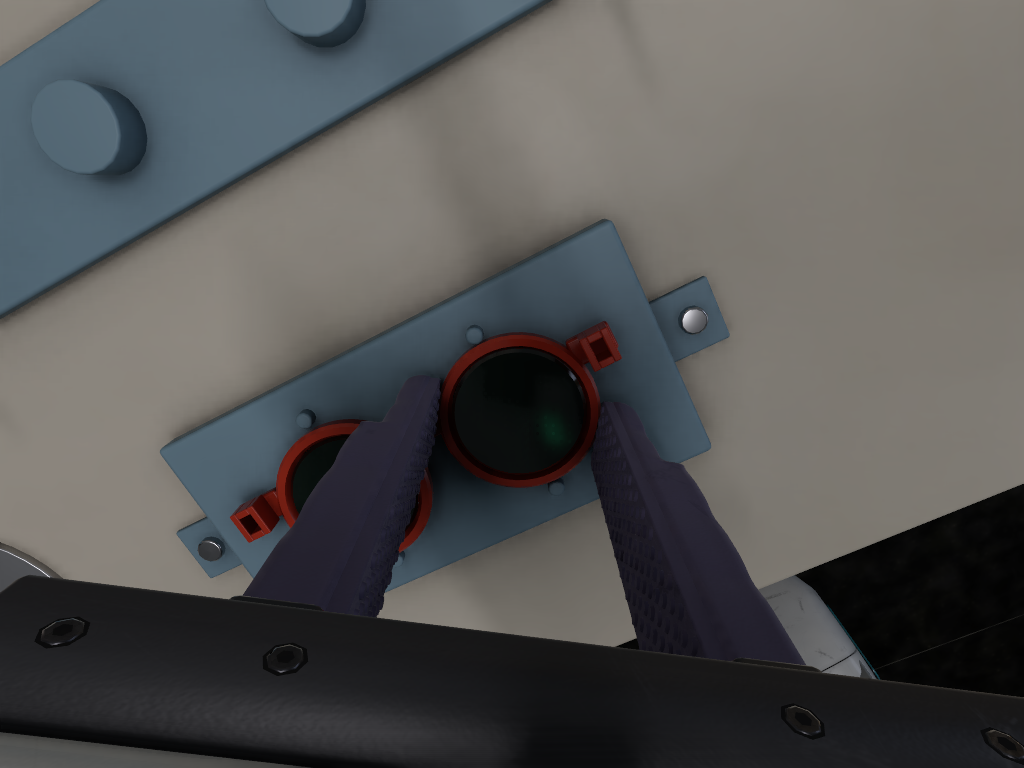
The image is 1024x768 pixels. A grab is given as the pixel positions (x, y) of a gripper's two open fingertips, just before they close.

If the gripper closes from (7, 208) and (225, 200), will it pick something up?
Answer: No

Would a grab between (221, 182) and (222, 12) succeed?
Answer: No

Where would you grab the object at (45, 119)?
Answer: [[98, 44], [102, 208]]

